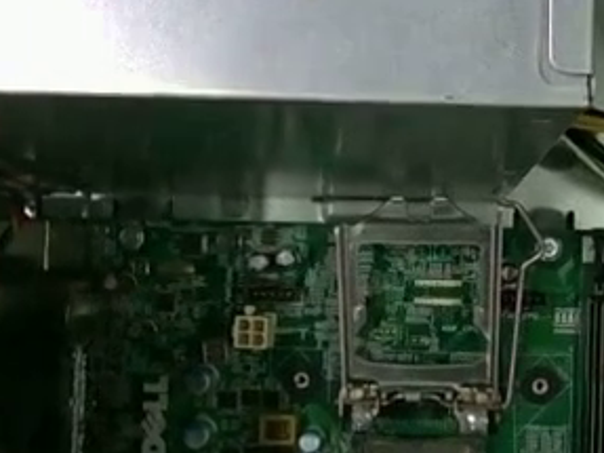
Which has the larger depth value, the spot at (43, 348) or the spot at (403, 74)?
[A] the spot at (403, 74)
[B] the spot at (43, 348)
=> B
Estimate the distance that separates the spot at (339, 228) and the spot at (17, 51).
[A] 0.085 metres
[B] 0.125 metres
[C] 0.058 metres
=> B
Is the spot at (339, 228) nearer to the camera than the spot at (17, 51), or the other way round?
[A] the spot at (17, 51)
[B] the spot at (339, 228)
=> A
For this photo, is the spot at (476, 430) or the spot at (468, 72) closer to the camera?
[A] the spot at (468, 72)
[B] the spot at (476, 430)
=> A
What's the spatial distance between the spot at (403, 74) and the spot at (295, 209)?
[A] 0.038 metres
[B] 0.075 metres
[C] 0.150 metres
=> C
Please report the distance between the lens and the spot at (295, 209).
[A] 0.131 metres
[B] 0.272 metres
=> B
